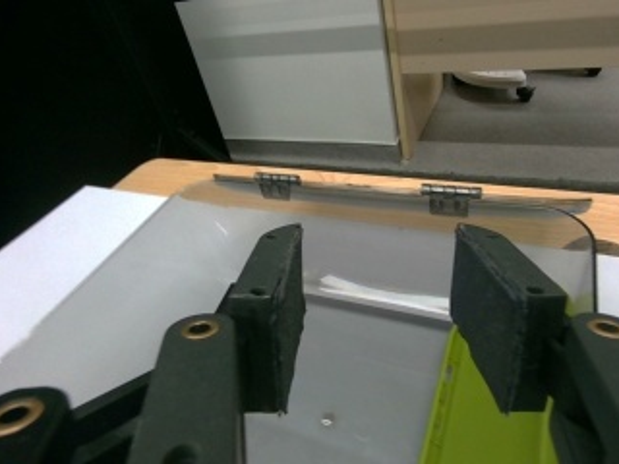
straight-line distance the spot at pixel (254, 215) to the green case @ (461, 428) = 17.4 cm
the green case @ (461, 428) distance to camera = 20.1 cm
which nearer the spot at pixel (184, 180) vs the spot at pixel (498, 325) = the spot at pixel (498, 325)
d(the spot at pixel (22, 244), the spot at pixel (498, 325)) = 51.5 cm
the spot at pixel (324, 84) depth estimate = 142.5 cm
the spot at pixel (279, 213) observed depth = 26.5 cm
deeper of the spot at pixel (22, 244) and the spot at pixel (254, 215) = the spot at pixel (22, 244)
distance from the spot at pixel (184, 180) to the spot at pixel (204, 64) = 123.6 cm
